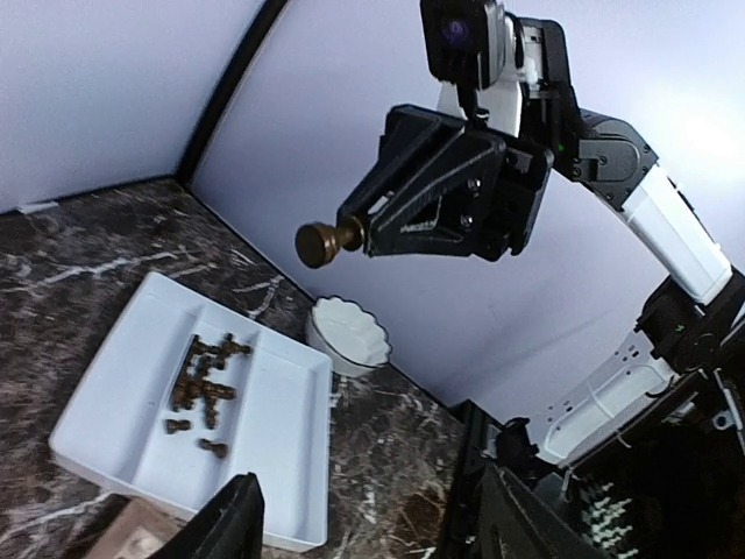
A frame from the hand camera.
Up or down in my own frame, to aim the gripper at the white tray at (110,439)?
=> down
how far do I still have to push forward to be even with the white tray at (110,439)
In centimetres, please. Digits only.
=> 15
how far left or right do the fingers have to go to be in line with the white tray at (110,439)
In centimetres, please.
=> left: 24
